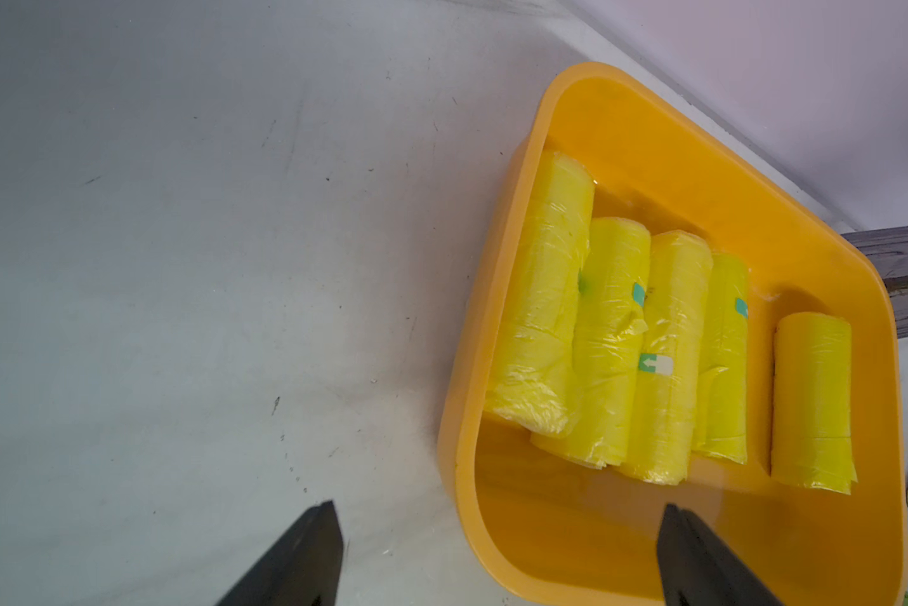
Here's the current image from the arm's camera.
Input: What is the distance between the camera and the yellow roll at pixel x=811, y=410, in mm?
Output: 326 millimeters.
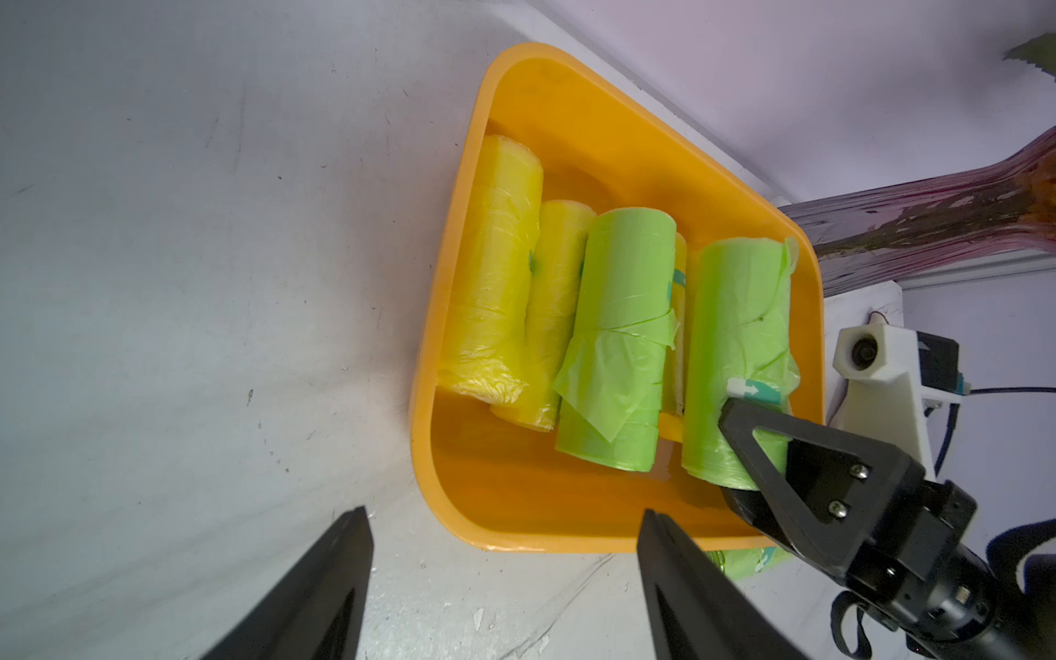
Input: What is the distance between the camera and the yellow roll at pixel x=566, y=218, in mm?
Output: 227 millimeters.
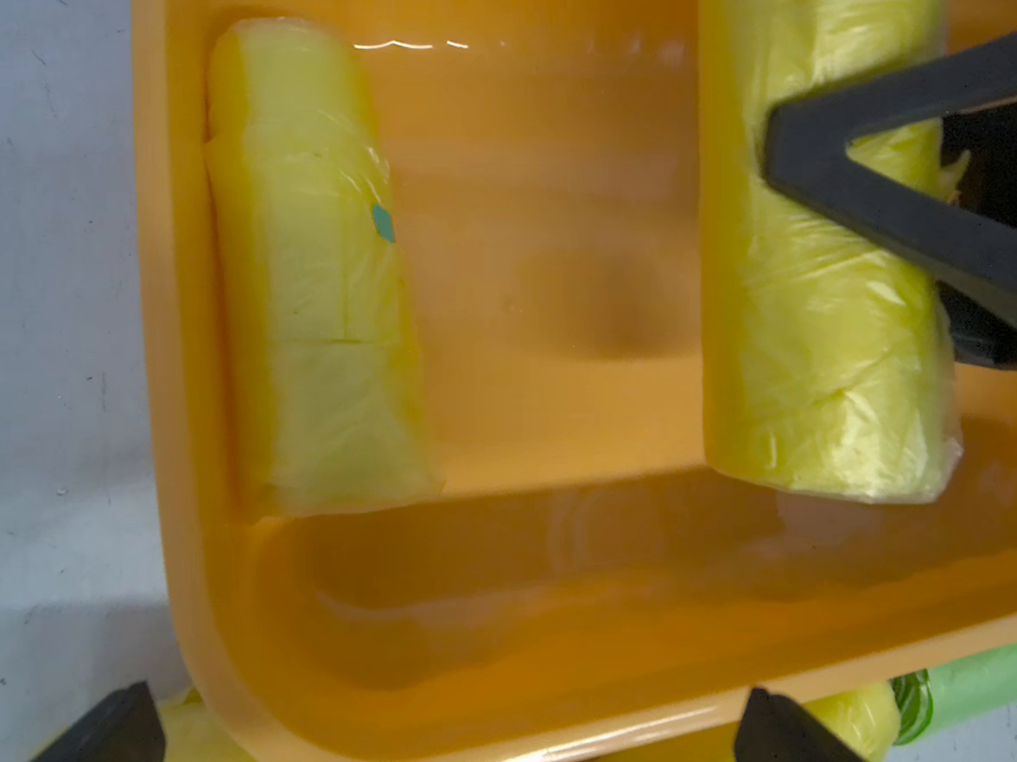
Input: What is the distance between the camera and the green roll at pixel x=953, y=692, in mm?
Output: 189 millimeters.
